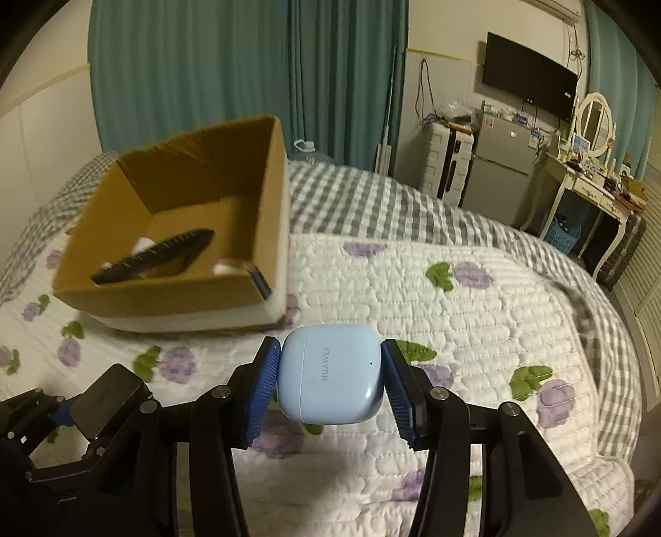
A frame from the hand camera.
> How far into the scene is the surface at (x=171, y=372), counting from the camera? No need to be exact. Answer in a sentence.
That's 19 cm.
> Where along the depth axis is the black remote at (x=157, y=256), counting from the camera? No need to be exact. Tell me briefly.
Roughly 18 cm from the viewpoint.
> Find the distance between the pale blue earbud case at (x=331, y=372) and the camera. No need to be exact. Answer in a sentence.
The pale blue earbud case at (x=331, y=372) sits about 10 cm away.
